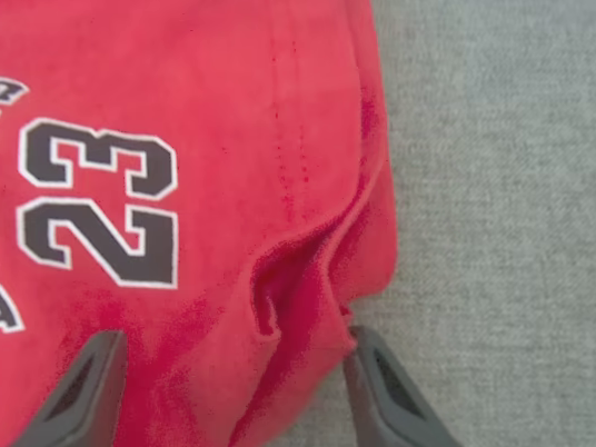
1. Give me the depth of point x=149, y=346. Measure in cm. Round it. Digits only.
11
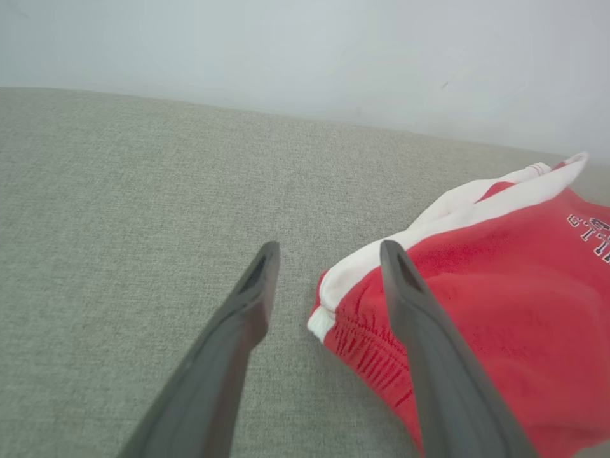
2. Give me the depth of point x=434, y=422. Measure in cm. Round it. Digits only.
6
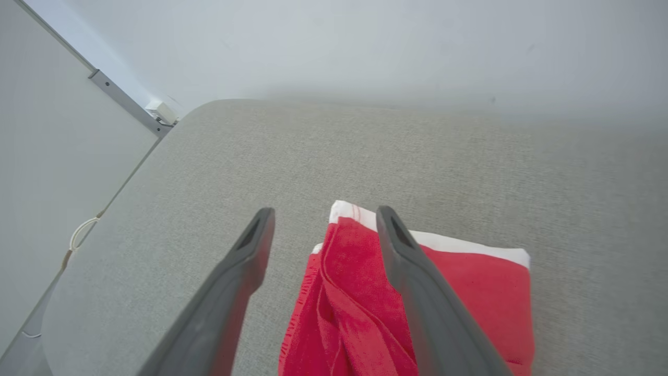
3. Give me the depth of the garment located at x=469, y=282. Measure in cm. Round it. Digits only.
16
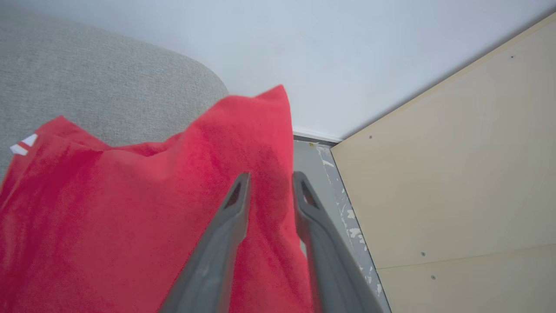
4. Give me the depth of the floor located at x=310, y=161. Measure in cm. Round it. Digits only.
91
